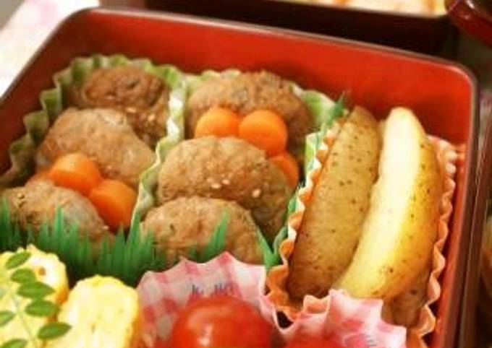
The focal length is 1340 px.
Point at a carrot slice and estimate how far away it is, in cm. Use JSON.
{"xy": [75, 172], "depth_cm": 41.7}
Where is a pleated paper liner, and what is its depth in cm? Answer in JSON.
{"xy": [294, 224], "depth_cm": 40.0}
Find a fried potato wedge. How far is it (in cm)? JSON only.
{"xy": [337, 207], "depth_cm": 40.6}
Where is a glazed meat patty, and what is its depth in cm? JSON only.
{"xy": [226, 178], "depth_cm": 41.0}
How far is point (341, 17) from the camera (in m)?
0.47
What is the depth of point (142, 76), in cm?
45.6
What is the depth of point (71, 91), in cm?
46.3
